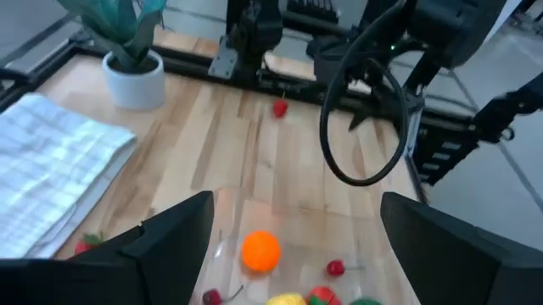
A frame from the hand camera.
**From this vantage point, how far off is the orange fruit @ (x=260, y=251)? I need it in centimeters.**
It's about 34.8 centimeters away.

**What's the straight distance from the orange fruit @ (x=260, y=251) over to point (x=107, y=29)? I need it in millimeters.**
roughly 389 millimeters

